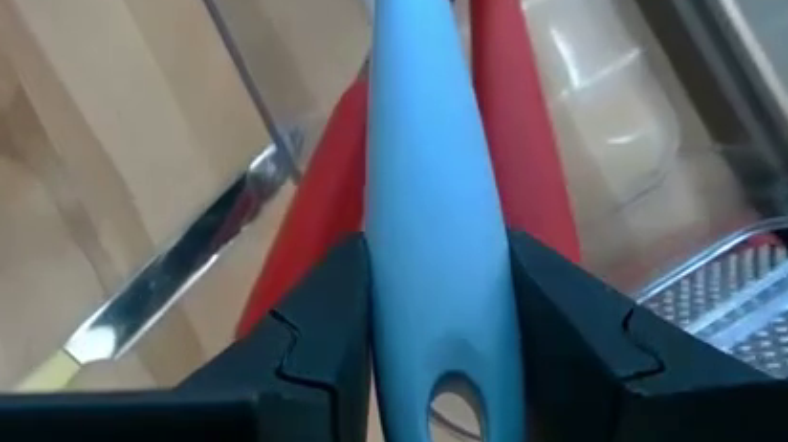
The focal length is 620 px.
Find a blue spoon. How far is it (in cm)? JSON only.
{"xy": [427, 146], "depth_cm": 10.3}
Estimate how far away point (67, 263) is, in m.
0.211
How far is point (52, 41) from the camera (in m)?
0.219
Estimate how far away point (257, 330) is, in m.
0.071
